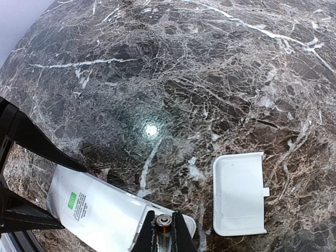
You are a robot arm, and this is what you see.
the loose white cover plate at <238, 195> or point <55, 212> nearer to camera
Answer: The loose white cover plate at <238, 195>.
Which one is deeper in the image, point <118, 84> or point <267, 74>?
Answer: Point <118, 84>.
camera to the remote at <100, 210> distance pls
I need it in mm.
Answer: Approx. 121mm.
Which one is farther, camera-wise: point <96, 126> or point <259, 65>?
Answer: Point <96, 126>.
